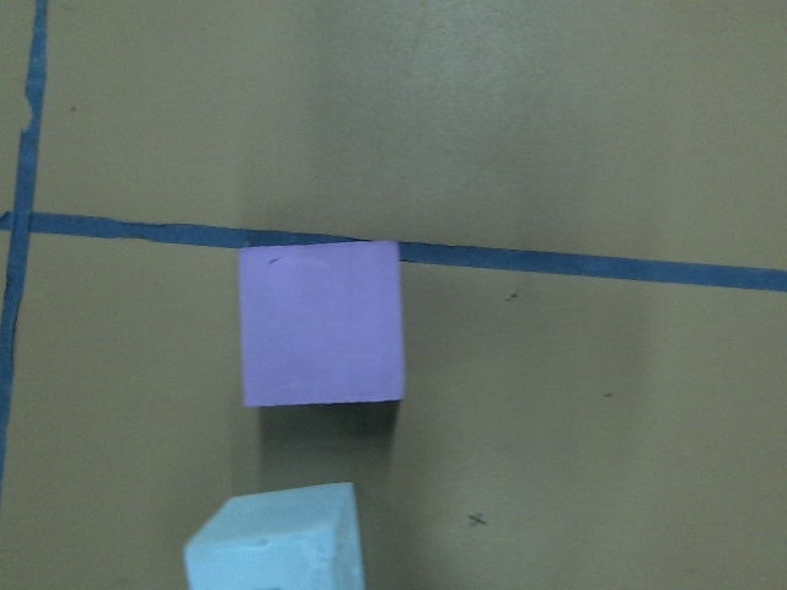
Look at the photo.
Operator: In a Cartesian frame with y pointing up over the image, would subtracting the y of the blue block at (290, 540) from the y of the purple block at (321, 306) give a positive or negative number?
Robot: Positive
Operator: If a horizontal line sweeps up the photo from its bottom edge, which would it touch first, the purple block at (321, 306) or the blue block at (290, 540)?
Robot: The blue block
